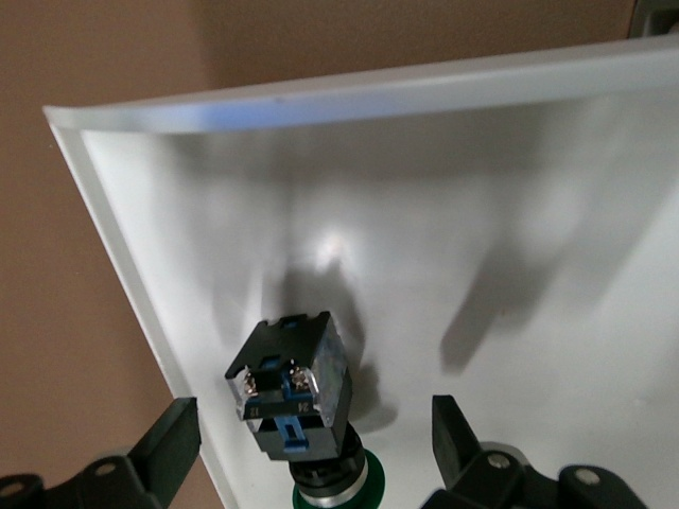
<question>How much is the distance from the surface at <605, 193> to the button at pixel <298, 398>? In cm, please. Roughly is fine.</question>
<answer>about 11 cm</answer>
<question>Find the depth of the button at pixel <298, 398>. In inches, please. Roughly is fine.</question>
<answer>about 5 in</answer>
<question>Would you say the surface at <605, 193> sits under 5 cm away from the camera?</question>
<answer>no</answer>
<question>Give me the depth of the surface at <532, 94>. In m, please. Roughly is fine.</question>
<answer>about 0.06 m</answer>
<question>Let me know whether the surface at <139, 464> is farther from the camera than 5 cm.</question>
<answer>yes</answer>
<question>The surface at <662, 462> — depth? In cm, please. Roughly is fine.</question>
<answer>about 17 cm</answer>
